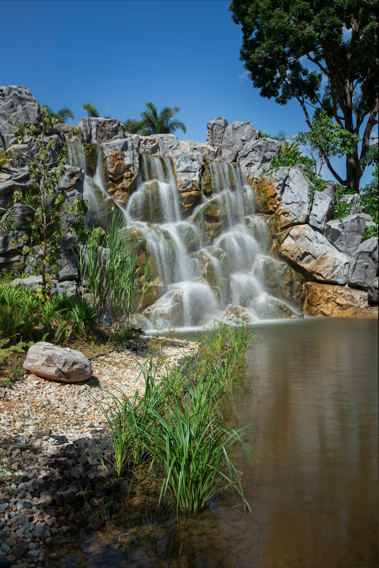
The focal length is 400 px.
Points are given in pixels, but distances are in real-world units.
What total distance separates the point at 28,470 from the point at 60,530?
62cm

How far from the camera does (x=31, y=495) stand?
2461 millimetres

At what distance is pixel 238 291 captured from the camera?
13.4 meters

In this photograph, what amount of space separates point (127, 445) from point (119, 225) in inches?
222

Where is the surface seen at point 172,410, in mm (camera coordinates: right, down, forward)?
(-131, 993, 3186)

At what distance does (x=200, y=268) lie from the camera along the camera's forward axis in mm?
12945

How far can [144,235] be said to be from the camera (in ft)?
39.9

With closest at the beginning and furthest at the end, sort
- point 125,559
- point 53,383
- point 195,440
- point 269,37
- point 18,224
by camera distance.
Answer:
point 125,559, point 195,440, point 53,383, point 18,224, point 269,37

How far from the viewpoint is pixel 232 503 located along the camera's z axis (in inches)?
97.1

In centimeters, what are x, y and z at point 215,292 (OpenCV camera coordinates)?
(82, 26, 1245)

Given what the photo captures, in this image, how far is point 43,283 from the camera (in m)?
6.45

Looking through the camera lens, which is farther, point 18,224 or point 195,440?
point 18,224

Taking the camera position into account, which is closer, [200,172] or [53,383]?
[53,383]

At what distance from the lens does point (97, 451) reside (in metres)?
2.89

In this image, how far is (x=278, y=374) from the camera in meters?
5.53

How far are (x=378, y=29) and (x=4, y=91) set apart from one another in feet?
46.5

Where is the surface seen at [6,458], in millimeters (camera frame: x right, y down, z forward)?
(-1279, 1217, 2822)

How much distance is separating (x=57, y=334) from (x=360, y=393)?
3.82m

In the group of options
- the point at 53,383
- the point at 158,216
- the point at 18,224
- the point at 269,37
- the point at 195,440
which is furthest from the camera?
the point at 269,37

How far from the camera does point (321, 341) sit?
322 inches

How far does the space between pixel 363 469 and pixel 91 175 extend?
12.9m

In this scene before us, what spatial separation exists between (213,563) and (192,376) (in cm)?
282
